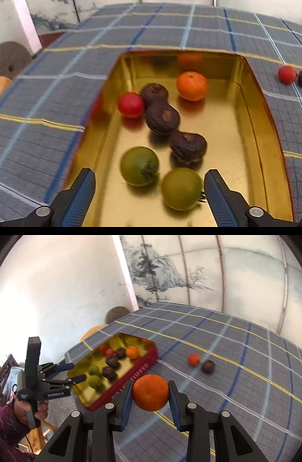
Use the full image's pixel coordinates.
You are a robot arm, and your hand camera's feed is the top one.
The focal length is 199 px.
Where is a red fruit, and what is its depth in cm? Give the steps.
Position in the image: (130, 104)
Edges: (117, 105), (144, 105)
Size in pixels = 144 - 117 = 27 px
Physical size: about 3.1 cm
Depth = focal length * physical size / size in pixels = 199 * 3.1 / 27 = 22.8 cm
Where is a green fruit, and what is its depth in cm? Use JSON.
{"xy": [181, 188], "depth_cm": 15.1}
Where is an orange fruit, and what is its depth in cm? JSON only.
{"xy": [192, 85], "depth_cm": 23.9}
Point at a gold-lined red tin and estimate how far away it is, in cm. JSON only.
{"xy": [274, 132], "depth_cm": 15.7}
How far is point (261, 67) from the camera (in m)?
0.307
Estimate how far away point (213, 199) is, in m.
0.093
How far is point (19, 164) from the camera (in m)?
0.212
